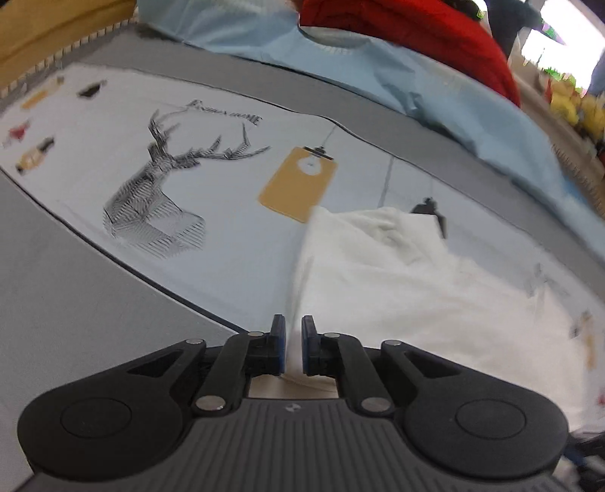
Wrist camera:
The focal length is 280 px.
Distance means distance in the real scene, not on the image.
Operator: Any idea how far the spot at (88,348) is from the spot at (326,253)?
Robot: A straight line from the spot at (88,348) to the spot at (326,253) would be 23.5cm long.
Operator: Which is nearest the camera out of the spot at (88,348) and the spot at (441,173)?
Robot: The spot at (88,348) and the spot at (441,173) differ in depth, and the closer of them is the spot at (88,348).
Operator: What is the depth value of the spot at (214,153)?
Robot: Along the camera's viewing axis, the spot at (214,153) is 32.5cm out.
